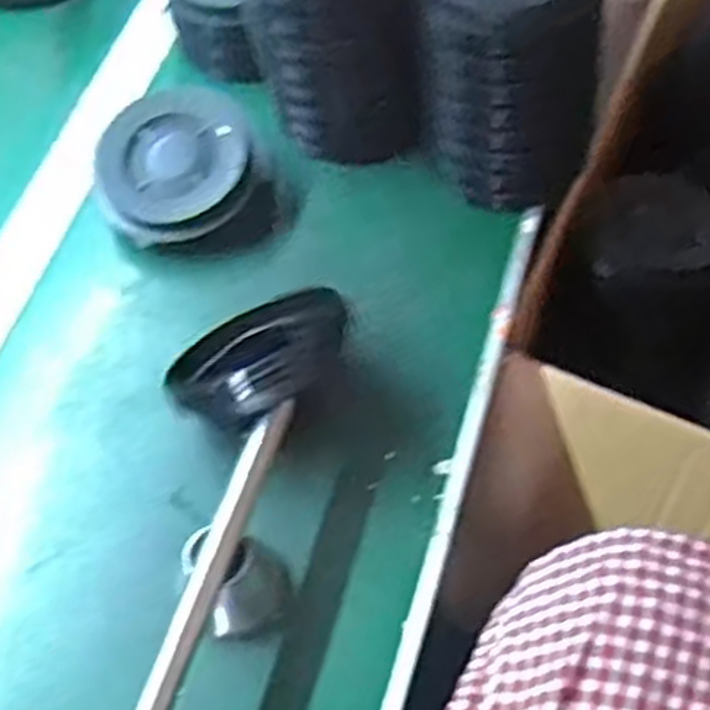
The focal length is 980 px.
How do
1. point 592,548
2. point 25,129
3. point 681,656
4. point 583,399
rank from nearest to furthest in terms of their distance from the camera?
point 681,656 → point 592,548 → point 583,399 → point 25,129

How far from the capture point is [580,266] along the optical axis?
75.2cm

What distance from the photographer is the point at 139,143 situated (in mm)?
723

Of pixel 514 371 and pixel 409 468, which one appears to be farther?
pixel 514 371

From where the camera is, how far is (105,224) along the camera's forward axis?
730 millimetres

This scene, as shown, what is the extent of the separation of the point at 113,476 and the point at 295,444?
0.120 meters

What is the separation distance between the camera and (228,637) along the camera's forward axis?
568 mm

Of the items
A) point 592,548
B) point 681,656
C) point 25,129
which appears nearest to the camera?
point 681,656

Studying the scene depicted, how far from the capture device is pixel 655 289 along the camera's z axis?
76.2 centimetres

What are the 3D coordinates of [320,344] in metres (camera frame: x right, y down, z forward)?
(-0.021, -0.007, 0.618)

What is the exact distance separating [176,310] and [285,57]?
198 millimetres

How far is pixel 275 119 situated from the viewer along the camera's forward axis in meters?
0.753

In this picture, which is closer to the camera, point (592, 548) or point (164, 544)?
point (592, 548)

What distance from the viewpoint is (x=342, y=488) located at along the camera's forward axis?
0.610 meters

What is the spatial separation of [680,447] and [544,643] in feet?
0.791

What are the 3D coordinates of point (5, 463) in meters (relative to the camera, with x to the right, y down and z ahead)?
(-0.228, 0.071, 0.643)

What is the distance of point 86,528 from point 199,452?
83 millimetres

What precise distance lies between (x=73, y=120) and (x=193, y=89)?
0.462 ft

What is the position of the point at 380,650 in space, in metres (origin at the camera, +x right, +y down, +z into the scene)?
(0.015, 0.176, 0.576)

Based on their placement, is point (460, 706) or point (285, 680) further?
point (285, 680)

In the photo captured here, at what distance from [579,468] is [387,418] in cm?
15.3

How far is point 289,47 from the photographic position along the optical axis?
715 mm

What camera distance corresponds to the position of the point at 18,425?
657 millimetres
